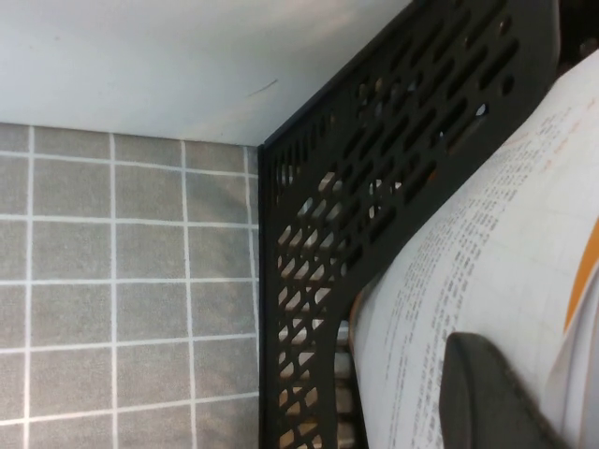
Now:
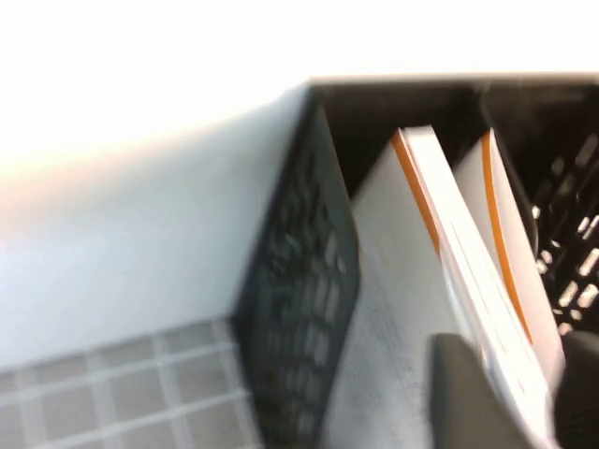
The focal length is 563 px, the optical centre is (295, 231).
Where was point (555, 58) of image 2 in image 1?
out of view
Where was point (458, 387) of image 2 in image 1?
on the gripper
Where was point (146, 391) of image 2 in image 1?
[159, 207]
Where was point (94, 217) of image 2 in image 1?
out of view
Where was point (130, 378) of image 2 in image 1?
[146, 189]
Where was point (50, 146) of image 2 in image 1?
out of view
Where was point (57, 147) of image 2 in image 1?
out of view
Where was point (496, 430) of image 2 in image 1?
on the gripper
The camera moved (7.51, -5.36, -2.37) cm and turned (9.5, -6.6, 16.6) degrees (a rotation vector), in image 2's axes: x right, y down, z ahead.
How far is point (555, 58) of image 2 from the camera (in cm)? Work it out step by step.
In image 1: out of view, so can't triangulate
Depth ~ 32.0 cm
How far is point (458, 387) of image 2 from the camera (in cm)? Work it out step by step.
In image 1: it moves with the camera, so can't triangulate
Depth ~ 8.7 cm
